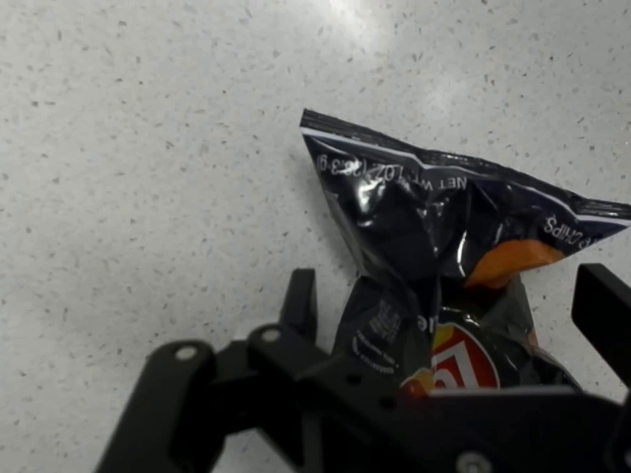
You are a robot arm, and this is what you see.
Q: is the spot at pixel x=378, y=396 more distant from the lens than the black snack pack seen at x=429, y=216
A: no
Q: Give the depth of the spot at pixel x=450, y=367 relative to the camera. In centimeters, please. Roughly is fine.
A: around 19 centimeters
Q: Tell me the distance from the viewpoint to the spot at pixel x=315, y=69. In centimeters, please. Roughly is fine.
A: around 22 centimeters
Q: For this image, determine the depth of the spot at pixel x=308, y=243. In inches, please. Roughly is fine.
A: around 9 inches
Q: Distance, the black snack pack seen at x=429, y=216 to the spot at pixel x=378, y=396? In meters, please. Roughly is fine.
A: around 0.09 meters
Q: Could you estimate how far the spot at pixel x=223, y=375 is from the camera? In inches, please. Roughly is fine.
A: around 4 inches
